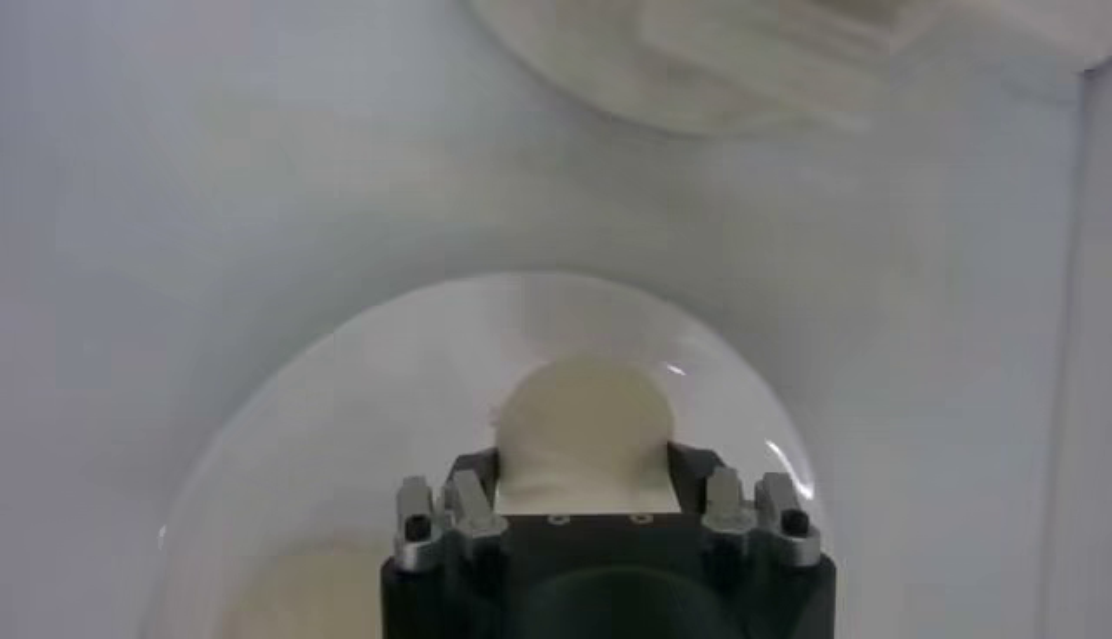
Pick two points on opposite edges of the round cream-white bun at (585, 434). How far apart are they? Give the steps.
Actual size: about 7.0 cm
Endpoints: (496, 434), (673, 434)
Apparent size = 673 - 496 = 177 px
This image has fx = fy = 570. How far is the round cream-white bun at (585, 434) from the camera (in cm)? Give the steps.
Distance from the camera = focal length * actual size / apparent size = 570 * 7.0 / 177 = 22.5 cm
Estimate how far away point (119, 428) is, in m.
0.231
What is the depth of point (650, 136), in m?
0.297
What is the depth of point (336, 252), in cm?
25.5
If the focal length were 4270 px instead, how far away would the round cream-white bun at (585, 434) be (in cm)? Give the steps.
Distance from the camera = focal length * actual size / apparent size = 4270 * 7.0 / 177 = 168.9 cm
